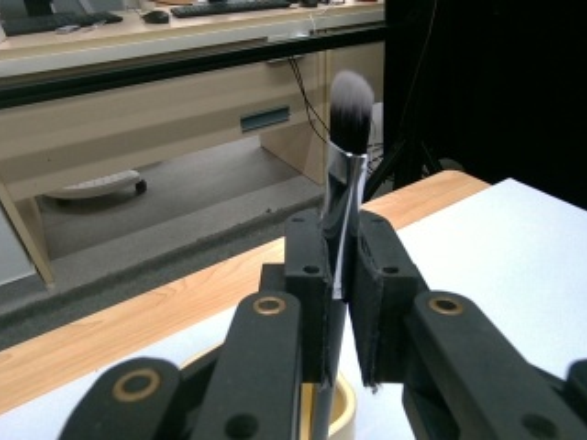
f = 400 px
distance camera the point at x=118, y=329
0.41 m
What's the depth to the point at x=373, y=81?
1.72 m
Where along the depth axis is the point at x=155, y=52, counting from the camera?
1.16 m
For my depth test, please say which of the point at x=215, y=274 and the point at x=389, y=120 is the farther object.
the point at x=389, y=120
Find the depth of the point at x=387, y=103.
1.48 m
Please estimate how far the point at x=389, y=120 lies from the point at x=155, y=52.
0.86 m
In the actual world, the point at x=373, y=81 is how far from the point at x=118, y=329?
1.58 m
